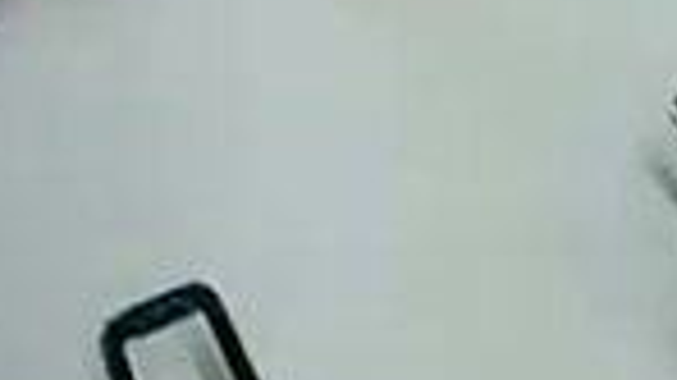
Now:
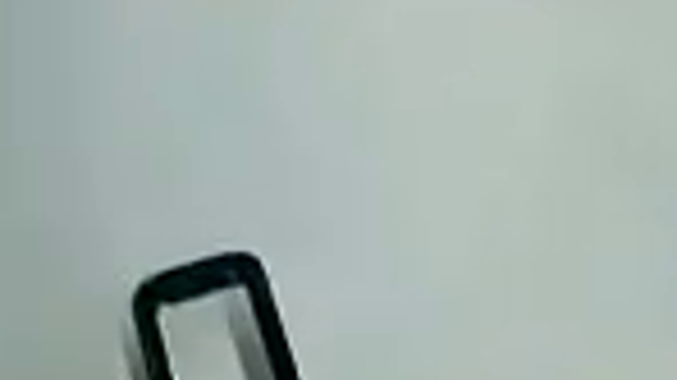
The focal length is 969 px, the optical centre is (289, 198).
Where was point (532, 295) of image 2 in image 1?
[462, 286]
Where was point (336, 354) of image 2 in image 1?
[287, 372]
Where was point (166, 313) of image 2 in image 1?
[133, 347]
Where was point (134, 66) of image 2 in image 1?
[60, 154]
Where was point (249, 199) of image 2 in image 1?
[183, 250]
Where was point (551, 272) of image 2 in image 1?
[475, 263]
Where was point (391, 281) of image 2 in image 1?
[327, 298]
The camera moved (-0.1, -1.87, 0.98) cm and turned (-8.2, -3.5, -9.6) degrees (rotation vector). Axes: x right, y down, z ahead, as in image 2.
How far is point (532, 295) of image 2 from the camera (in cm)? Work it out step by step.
Same point in image 1: (462, 286)
Lens distortion: too large to triangulate
Depth ≈ 15.6 cm
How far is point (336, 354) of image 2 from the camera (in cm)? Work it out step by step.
Same point in image 1: (287, 372)
Lens distortion: small
With the camera's turn undone = (287, 372) rotated by (8.2, 3.5, 9.6) degrees = (329, 234)
Parallax in y = 234 − 354 = -120 px
Pixels from centre = 234 − 198 = 36 px
Depth = (focal length × move down − pixels from centre × move ahead) ÷ parallax = (969 × (-1.87) − 36 × 0.98) ÷ (-120) = (-1812.03 − 35.28) ÷ (-120) = -1847.31 ÷ (-120) = 15.4 cm
